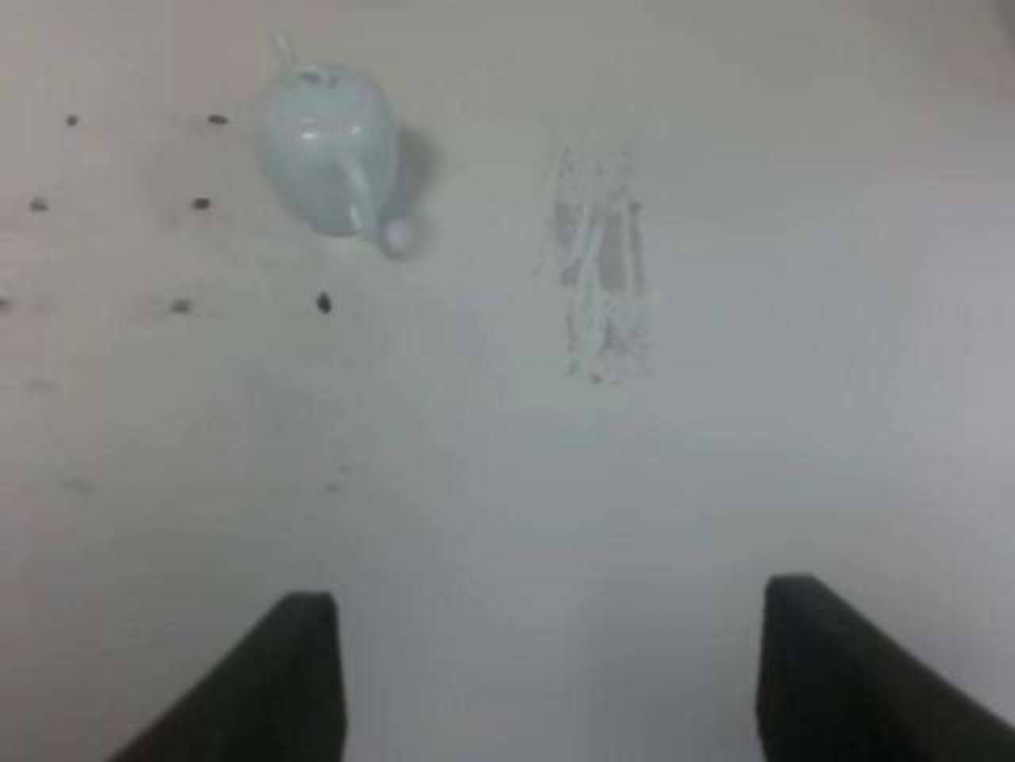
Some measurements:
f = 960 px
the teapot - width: 70 mm
